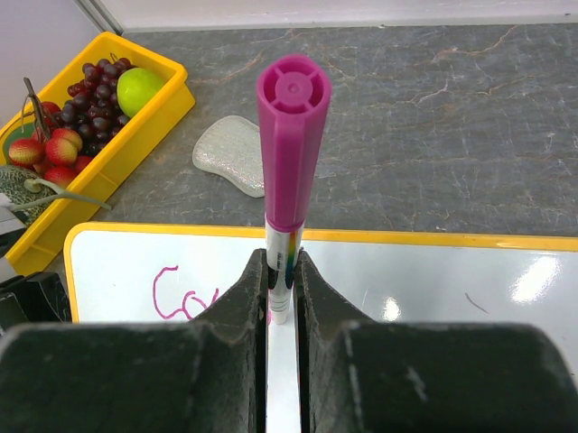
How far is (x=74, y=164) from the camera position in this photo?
1.618ft

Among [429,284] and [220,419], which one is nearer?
[220,419]

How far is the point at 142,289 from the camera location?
23.7 centimetres

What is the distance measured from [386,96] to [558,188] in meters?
0.211

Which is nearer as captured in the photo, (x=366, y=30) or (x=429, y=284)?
(x=429, y=284)

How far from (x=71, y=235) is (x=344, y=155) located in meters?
0.293

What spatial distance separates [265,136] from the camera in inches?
2.61

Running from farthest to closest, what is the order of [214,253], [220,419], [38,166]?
1. [38,166]
2. [214,253]
3. [220,419]

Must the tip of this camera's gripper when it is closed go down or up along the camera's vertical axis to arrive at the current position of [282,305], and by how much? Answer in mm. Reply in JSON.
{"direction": "down", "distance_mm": 22}

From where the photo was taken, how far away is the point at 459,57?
1.419ft

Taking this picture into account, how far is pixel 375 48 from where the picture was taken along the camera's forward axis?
481 mm

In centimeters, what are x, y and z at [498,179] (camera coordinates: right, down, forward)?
(21.3, -3.8, 35.3)

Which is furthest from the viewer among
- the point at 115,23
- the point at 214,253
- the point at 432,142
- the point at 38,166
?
the point at 115,23

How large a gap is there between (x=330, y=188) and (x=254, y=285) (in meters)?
0.312

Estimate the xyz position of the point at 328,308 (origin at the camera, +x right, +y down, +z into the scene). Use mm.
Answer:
(10, 23, 89)

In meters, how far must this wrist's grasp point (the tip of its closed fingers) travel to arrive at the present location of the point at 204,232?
0.083

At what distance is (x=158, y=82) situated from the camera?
52.1 cm

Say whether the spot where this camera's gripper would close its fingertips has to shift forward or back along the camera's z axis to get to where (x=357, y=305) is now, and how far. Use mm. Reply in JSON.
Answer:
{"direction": "forward", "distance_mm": 36}

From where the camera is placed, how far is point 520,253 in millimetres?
157

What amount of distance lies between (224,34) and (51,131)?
314 mm

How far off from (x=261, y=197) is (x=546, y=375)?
0.405m

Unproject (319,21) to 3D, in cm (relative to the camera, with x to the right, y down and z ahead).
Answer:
(4.9, -30.2, 54.0)

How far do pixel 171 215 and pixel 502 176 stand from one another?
387mm

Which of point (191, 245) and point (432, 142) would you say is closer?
point (191, 245)

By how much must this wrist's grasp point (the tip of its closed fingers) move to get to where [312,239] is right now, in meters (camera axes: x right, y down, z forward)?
(0.015, -0.006, 0.040)

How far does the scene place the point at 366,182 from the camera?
396mm

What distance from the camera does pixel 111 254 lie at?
0.792 feet
